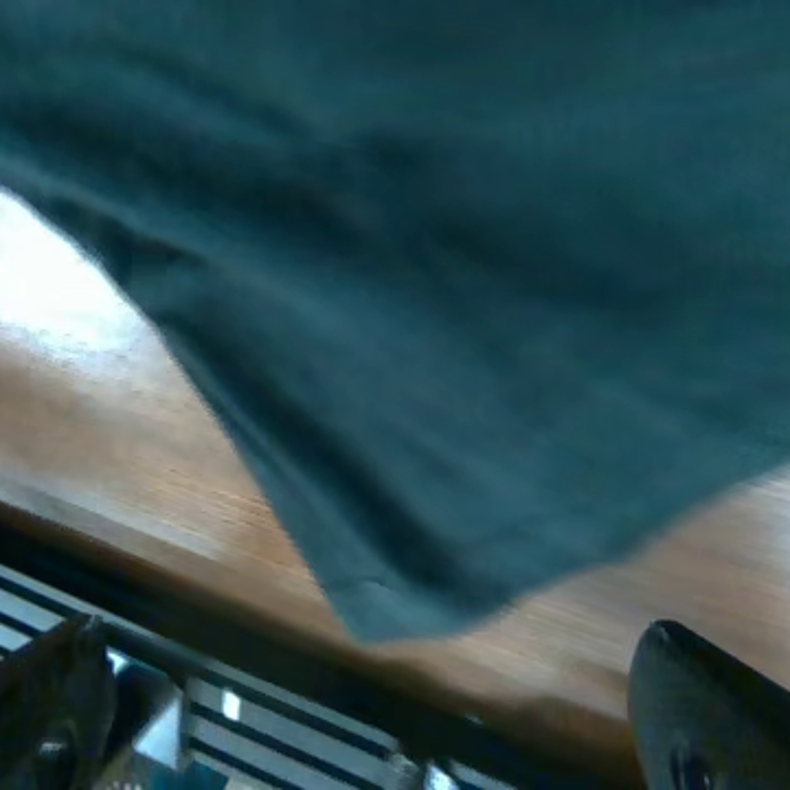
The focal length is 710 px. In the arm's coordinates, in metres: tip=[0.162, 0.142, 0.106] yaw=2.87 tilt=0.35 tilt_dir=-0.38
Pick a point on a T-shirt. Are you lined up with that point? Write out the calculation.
T-shirt: at (540, 251)
Spot straight below the gripper: (514, 372)
Error right in the picture ≈ 0.004 m
Error up in the picture ≈ 0.032 m
Picture right, in the arm's axes = (cos(yaw), sin(yaw)) = (cos(2.87), sin(2.87)) = (-0.963, 0.268)
Picture up, in the arm's axes = (-sin(yaw), cos(yaw)) = (-0.268, -0.963)
Move = error right × picture right + error up × picture up = 0.004 × (-0.963, 0.268) + 0.032 × (-0.268, -0.963) = (-0.012, -0.030) m
Target = tip + move = (0.162, 0.142) + (-0.012, -0.030) = (0.150, 0.112) m
Distance to move = √((-0.012)² + (-0.030)²) = 0.032 m
Lined up (within 0.02 m)? 0.032 ≥ 0.02, so no
